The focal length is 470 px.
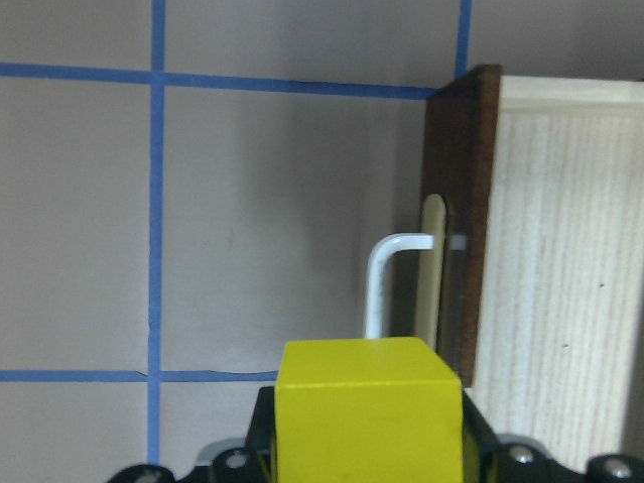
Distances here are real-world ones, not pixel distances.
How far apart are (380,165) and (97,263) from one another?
0.24 m

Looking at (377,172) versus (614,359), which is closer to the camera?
(614,359)

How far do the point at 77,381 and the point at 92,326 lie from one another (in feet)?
0.16

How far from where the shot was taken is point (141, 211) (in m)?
0.37

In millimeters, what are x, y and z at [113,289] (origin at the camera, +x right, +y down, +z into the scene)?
(-167, 39, 376)

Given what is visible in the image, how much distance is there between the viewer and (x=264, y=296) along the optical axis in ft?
1.28

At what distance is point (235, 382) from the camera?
0.40 metres

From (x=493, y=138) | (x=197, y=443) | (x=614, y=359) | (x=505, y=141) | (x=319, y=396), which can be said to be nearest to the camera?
(x=319, y=396)

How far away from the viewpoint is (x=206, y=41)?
14.16 inches

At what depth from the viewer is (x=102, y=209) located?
0.37m

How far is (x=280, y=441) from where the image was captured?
12.5 centimetres

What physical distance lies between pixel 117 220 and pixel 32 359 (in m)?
0.13

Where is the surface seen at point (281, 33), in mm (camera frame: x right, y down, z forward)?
(-31, -162, 365)

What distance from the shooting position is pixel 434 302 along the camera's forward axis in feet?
0.78

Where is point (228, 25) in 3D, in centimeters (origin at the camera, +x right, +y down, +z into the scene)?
(-7.2, -16.6, 36.0)

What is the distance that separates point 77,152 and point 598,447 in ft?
1.39

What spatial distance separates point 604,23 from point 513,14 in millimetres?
82

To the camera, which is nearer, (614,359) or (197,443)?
(614,359)

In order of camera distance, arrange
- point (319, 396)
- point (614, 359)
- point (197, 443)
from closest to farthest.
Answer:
point (319, 396) < point (614, 359) < point (197, 443)

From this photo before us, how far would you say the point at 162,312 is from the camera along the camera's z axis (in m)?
0.38

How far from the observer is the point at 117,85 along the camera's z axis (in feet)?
1.17

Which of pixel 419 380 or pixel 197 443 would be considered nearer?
pixel 419 380

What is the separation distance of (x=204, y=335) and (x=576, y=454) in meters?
0.28
